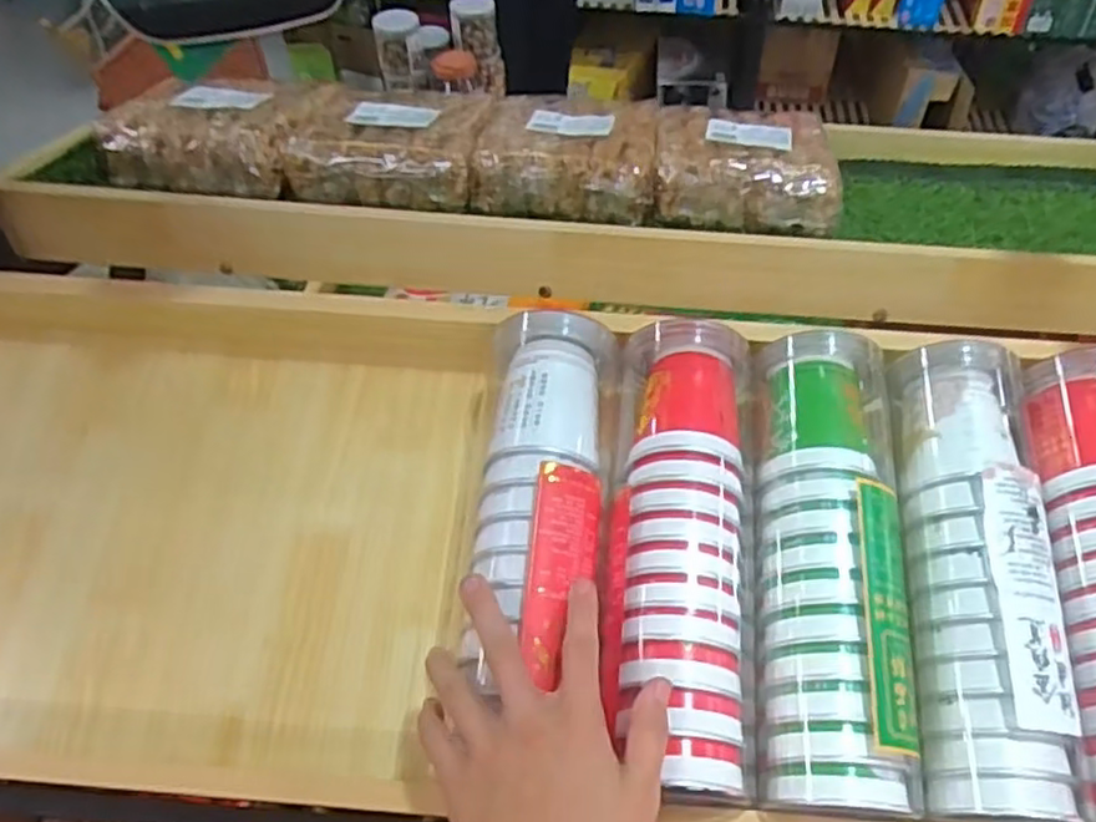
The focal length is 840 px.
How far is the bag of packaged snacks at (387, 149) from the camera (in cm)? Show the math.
Edge pixels: (283, 145), (471, 155)
Physical size ~ 17.9 cm
Size in the image = sqrt((471 - 283)**2 + (155 - 145)**2) = 188 px
Distance from the camera = focal length * physical size / size in the image = 840 * 17.9 / 188 = 80.0 cm
